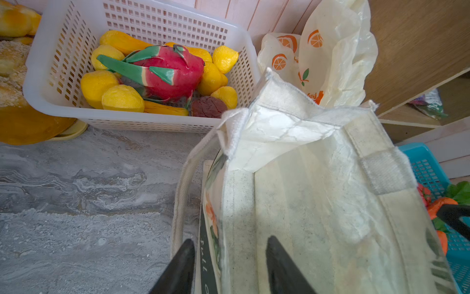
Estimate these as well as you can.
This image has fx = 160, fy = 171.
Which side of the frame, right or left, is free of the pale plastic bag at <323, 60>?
left
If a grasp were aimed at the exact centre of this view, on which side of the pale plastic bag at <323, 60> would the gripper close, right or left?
left
